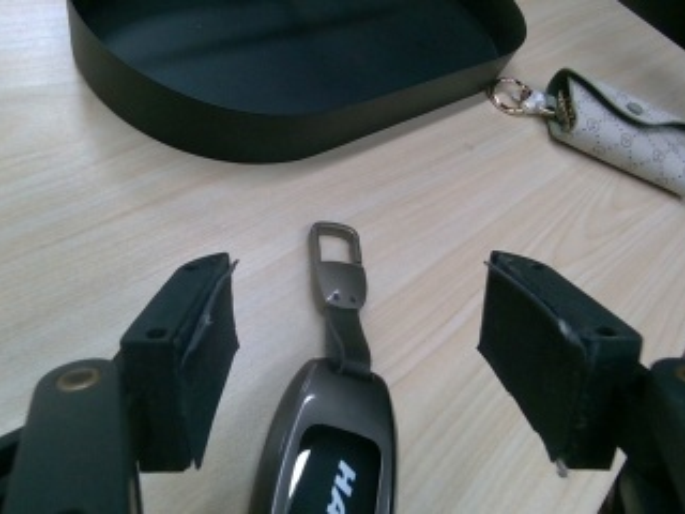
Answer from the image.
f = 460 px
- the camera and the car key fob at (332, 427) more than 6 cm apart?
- yes
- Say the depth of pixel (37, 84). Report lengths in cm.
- 18.6 cm
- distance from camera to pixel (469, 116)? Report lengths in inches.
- 11.3 in
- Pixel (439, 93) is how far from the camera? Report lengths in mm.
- 263 mm
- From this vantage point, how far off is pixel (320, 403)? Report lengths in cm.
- 13.8 cm
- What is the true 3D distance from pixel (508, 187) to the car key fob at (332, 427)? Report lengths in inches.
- 7.1 in
